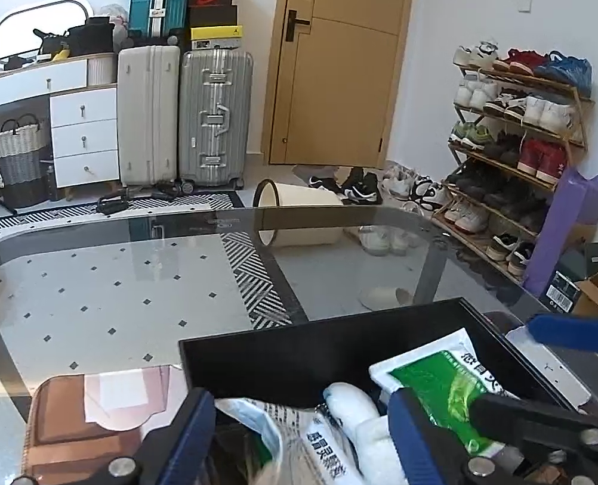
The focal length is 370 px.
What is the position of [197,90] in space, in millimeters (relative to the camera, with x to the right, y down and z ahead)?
(-470, -734, 1591)

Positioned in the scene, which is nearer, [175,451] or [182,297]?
[175,451]

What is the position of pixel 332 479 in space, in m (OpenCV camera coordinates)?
(0.014, 0.099, 0.131)

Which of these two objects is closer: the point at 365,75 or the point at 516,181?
the point at 516,181

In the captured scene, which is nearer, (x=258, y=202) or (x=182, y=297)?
(x=182, y=297)

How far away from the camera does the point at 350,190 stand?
1.88 meters

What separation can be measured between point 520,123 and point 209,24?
58.81 inches

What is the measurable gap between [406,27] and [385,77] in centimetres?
43.1

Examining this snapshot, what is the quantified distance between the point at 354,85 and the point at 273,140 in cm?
68.0

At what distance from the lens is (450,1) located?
1.82 metres

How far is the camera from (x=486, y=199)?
60.98 inches

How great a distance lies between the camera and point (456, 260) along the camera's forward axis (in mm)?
459

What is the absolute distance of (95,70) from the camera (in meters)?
1.40

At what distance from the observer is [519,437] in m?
0.09

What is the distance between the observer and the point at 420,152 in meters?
2.33

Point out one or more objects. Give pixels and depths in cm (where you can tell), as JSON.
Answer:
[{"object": "black bin", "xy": [281, 348], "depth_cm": 17.7}, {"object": "glass table", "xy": [78, 285]}, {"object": "white pouch", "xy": [305, 470], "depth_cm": 13.4}]

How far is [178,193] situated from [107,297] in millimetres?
1542

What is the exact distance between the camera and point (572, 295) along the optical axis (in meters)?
1.07
